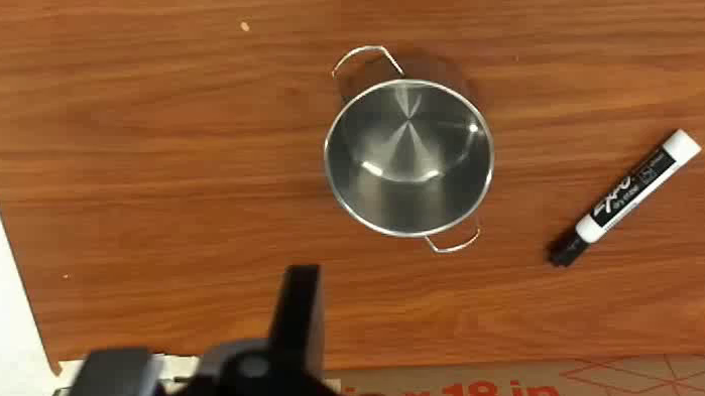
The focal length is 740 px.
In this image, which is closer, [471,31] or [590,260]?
[471,31]

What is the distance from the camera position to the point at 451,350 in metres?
0.551

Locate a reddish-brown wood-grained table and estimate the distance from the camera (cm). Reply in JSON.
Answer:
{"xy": [135, 139], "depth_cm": 49.2}

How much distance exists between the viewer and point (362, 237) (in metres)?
0.514

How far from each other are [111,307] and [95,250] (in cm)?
4.9

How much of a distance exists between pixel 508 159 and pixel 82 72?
0.905ft

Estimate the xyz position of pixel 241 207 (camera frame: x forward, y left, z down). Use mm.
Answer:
(510, 75, 6)

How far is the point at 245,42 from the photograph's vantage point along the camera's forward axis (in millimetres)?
459

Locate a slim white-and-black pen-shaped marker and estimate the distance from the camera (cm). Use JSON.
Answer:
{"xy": [626, 198], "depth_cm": 48.3}

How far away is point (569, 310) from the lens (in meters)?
0.532

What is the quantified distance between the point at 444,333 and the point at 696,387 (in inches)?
7.44

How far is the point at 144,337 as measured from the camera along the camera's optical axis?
22.22 inches

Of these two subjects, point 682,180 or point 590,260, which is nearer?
point 682,180

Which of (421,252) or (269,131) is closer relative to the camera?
(269,131)

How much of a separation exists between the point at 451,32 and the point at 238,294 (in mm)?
241

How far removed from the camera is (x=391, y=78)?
0.433 meters

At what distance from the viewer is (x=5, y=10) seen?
1.503ft

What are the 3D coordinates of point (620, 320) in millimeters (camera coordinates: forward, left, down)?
(532, -198, 91)

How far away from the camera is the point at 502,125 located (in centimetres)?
47.2
